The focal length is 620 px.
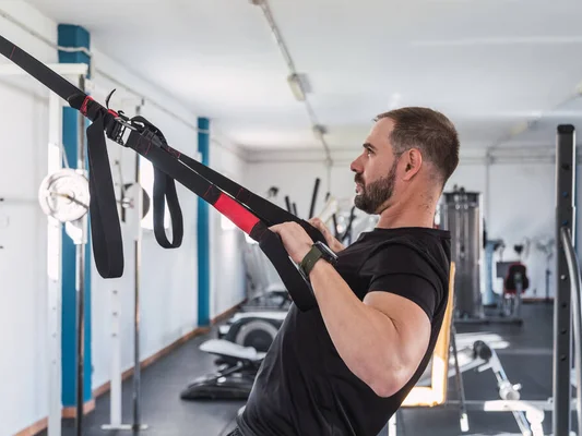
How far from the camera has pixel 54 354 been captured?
10.5 ft

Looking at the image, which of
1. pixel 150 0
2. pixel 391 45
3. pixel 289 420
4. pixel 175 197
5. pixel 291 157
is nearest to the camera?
pixel 289 420

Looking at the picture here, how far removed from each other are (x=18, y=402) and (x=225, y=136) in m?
6.48

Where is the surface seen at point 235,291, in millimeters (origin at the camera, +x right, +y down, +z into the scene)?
(-951, 1258, 10501)

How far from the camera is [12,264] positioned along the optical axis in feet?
12.1

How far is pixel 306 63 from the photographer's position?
5293mm

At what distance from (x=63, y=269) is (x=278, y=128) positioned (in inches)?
208

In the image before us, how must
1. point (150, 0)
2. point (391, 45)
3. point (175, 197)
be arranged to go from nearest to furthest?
point (175, 197), point (150, 0), point (391, 45)

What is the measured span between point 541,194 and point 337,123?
489 cm

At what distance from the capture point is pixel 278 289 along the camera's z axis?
8.77 meters

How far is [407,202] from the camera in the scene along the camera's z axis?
120 cm

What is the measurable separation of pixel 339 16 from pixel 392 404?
3.33m

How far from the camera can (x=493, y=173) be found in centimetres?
1151

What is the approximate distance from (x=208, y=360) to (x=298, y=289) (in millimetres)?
5420

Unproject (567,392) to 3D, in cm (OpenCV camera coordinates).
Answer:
(114, 73, 255)

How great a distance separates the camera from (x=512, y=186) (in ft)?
37.6

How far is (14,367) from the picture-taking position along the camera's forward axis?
3.72 meters

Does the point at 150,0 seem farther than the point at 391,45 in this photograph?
No

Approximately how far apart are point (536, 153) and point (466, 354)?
8.01 meters

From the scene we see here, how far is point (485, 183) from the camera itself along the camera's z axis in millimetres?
11520

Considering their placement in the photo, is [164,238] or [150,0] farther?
[150,0]

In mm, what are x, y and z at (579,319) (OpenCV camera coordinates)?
(1187, 420, 2532)
